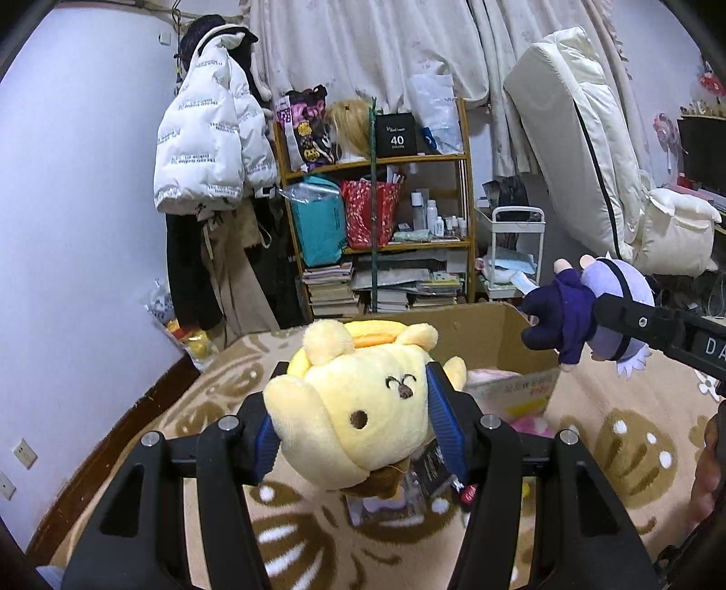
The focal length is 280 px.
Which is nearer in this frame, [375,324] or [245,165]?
[375,324]

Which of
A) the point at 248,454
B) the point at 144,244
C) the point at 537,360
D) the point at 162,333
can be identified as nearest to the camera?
the point at 248,454

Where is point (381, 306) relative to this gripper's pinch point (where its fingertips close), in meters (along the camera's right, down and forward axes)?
(0.093, 0.008, 1.017)

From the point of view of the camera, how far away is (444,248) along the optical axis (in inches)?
42.11

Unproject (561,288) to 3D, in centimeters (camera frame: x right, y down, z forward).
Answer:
(12.0, -0.4, 13.5)

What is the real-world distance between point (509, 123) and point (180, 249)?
1.38 metres

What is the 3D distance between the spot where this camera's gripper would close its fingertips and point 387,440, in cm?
4.5

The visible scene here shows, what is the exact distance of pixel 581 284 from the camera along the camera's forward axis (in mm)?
135

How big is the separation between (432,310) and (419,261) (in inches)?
31.54

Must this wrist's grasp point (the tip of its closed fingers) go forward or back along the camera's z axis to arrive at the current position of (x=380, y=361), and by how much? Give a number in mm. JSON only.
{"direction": "back", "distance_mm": 27}

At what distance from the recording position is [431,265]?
3.676 feet

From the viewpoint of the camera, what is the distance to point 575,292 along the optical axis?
131 millimetres

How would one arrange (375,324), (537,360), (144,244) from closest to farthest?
(375,324) → (537,360) → (144,244)

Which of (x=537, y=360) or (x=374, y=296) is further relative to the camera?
(x=374, y=296)

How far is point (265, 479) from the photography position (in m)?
0.25

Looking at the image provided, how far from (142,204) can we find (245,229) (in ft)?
1.67

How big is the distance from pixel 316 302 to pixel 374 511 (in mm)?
973

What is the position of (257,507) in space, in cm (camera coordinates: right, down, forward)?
(-10.9, 22.5, 22.0)

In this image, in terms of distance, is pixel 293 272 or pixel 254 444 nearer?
pixel 254 444

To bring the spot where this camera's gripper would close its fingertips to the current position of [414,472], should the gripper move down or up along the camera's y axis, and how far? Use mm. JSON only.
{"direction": "down", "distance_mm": 153}

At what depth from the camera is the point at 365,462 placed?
88mm

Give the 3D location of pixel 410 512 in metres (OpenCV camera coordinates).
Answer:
(0.051, 0.214, 0.212)

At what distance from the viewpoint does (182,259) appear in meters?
0.87

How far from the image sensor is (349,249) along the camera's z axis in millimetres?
1058

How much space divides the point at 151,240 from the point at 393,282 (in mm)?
1054

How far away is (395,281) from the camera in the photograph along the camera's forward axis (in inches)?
43.54

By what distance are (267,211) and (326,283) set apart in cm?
42.7
